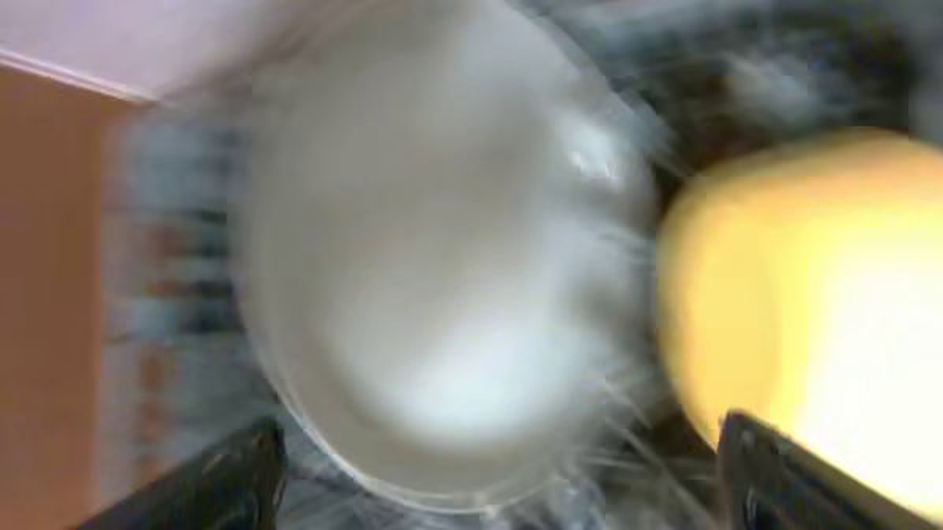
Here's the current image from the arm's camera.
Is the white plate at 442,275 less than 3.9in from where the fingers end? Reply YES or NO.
NO.
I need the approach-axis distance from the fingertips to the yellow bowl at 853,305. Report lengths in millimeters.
33
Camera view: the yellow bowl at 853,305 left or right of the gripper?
right
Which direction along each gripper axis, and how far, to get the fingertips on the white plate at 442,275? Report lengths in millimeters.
left: 32, down: 51, forward: 163
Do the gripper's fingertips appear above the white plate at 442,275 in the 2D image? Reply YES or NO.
NO.
